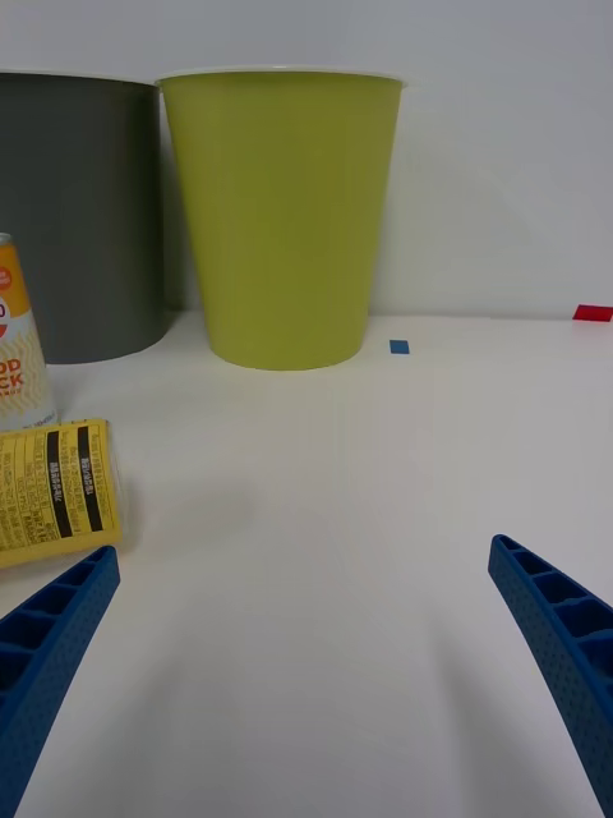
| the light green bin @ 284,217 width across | 6.7 in. |
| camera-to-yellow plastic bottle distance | 8.7 in. |
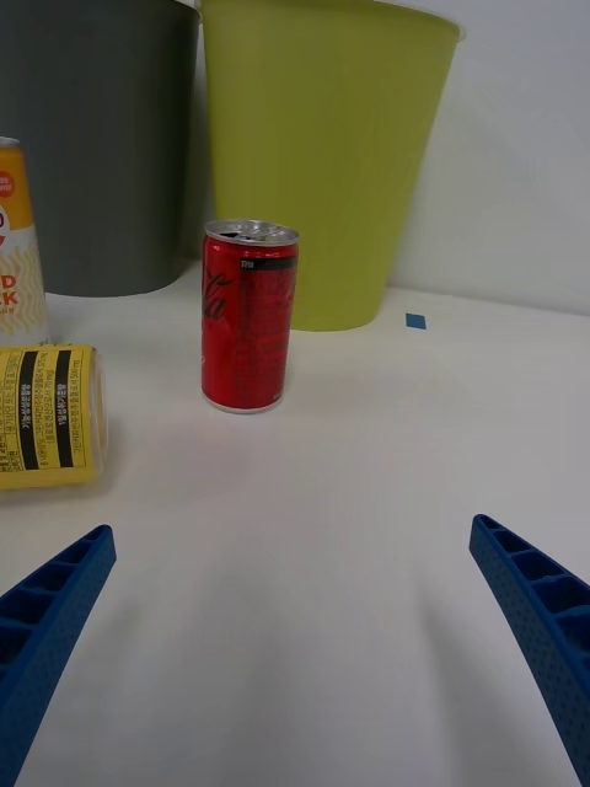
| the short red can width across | 2.0 in. |
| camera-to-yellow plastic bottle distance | 7.5 in. |
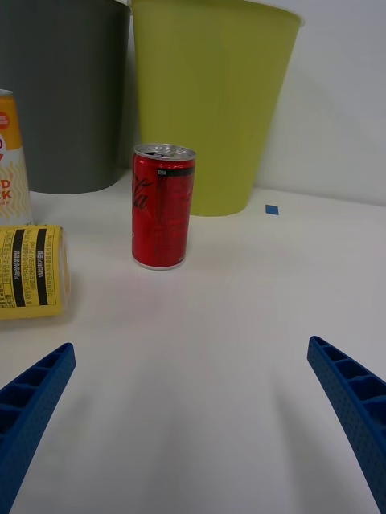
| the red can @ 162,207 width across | 2.0 in. |
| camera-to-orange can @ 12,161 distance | 11.0 in. |
